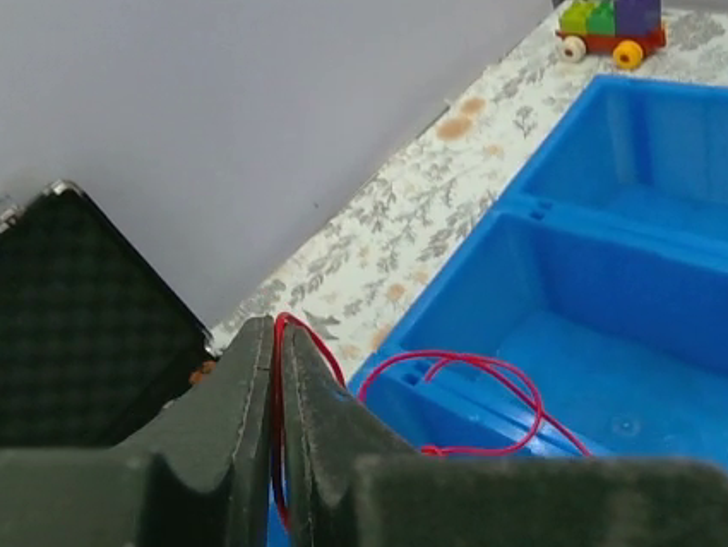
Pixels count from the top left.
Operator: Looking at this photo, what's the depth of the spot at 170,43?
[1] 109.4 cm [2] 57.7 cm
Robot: [2] 57.7 cm
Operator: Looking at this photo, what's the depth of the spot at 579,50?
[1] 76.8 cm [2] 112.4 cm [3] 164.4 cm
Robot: [1] 76.8 cm
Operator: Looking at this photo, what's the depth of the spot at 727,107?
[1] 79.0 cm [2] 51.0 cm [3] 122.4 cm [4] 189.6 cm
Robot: [2] 51.0 cm
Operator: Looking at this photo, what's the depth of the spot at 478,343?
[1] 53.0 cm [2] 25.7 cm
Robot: [1] 53.0 cm
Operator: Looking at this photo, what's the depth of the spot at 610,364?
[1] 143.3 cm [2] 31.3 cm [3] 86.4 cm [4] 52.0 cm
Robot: [4] 52.0 cm
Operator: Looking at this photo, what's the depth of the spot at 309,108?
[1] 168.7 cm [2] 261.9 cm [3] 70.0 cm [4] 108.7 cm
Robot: [3] 70.0 cm
